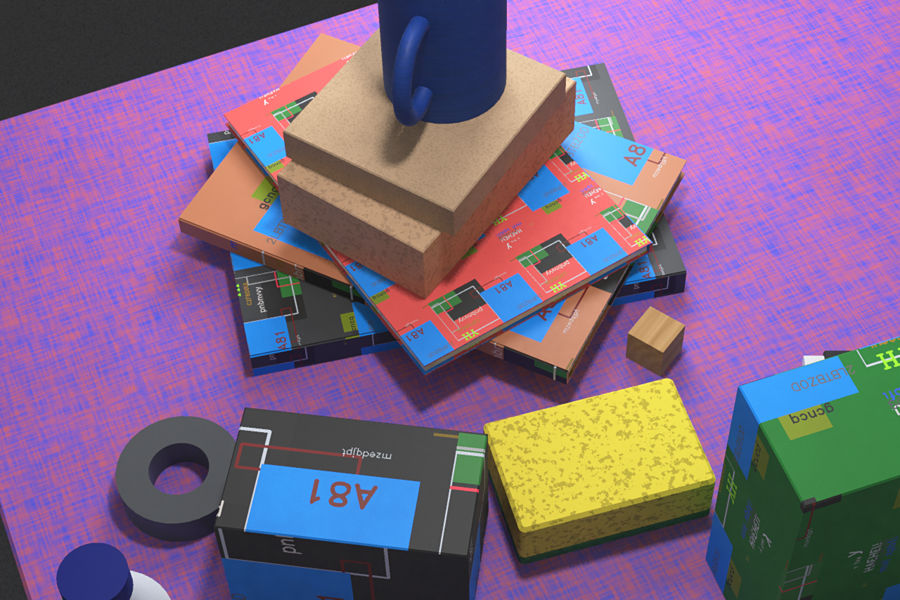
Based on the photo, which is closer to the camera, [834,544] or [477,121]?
[834,544]

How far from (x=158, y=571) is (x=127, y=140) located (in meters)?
0.306

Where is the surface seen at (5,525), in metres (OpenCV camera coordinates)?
(-0.235, 0.119, 0.935)

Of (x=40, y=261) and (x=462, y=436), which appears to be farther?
(x=40, y=261)

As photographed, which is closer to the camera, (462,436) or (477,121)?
(462,436)

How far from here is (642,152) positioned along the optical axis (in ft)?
3.416

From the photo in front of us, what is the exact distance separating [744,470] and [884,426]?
0.231 feet

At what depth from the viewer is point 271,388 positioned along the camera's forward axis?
3.224 ft

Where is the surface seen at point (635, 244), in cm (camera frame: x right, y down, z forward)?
(10.3, -3.1, 98.7)

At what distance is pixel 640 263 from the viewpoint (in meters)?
1.007

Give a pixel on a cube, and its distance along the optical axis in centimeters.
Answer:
(654, 341), 96.9 centimeters

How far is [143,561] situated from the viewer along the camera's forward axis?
91.9cm

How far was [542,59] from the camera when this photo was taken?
1.133 m

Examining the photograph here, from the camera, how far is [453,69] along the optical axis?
92.7 centimetres

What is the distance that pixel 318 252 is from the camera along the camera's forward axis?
100.1 centimetres

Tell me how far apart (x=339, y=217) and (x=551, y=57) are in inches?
9.45

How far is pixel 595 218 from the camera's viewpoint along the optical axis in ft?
3.279
